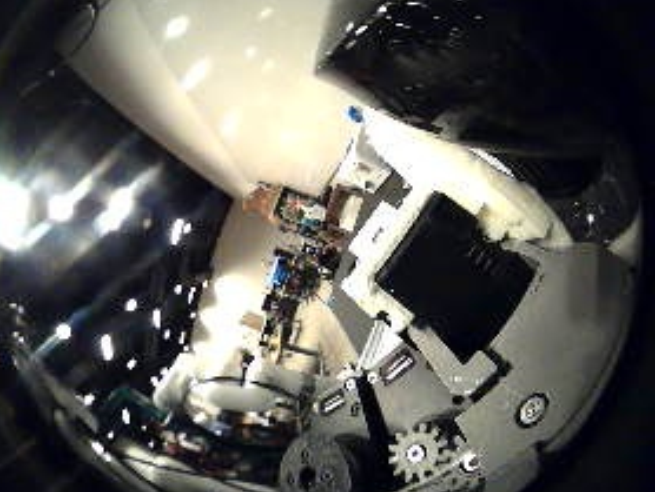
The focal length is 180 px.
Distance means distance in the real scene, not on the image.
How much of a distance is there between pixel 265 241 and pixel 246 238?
2.300 ft

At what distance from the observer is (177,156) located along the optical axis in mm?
2618

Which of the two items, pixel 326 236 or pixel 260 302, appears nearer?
pixel 326 236

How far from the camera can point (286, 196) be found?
98.28 inches

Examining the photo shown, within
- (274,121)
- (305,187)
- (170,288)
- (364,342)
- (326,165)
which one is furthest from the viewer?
(170,288)

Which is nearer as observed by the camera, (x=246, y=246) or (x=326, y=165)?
(x=326, y=165)

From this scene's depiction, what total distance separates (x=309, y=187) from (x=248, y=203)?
1.026m

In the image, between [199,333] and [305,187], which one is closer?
[305,187]

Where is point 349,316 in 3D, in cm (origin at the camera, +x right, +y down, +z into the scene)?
(7.8, 24.2, 58.5)

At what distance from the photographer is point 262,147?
148.4 centimetres

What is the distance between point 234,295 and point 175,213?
10.924ft

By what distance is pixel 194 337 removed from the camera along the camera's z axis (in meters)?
4.998

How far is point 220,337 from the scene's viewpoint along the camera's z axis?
5.172 m

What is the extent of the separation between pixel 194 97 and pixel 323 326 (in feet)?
11.328

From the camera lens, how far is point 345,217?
1400mm

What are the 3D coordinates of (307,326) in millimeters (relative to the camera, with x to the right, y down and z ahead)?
(-436, 1833, 3846)

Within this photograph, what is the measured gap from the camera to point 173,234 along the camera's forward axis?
3312 mm

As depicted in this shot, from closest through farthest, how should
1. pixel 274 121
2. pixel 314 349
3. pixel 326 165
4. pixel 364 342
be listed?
pixel 364 342
pixel 274 121
pixel 326 165
pixel 314 349

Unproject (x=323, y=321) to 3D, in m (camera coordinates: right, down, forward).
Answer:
(-0.051, 1.349, 3.045)

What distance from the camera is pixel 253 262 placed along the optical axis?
5754 millimetres

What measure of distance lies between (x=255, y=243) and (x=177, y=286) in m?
2.875

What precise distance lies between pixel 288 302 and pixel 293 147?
4.849m

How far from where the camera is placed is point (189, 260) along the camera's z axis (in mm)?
4444
